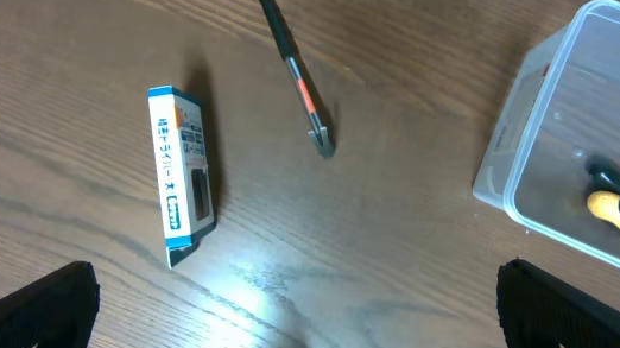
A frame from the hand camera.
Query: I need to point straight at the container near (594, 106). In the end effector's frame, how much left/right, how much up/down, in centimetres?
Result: 28.7 cm right and 6.3 cm down
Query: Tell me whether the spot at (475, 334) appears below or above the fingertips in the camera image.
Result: below
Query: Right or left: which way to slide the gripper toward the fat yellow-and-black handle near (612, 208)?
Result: right
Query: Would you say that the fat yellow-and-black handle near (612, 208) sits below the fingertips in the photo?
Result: no
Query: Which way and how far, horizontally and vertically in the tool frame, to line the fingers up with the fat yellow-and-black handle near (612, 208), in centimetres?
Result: 27.8 cm right and 13.5 cm down
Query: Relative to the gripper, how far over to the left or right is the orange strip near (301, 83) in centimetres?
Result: 0.7 cm left
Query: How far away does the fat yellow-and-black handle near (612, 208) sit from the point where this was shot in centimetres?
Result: 34.8 cm
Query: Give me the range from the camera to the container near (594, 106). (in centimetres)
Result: 38.3 cm
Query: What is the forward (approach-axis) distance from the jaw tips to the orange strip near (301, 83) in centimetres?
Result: 29.5 cm
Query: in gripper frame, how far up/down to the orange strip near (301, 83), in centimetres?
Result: 4.2 cm down
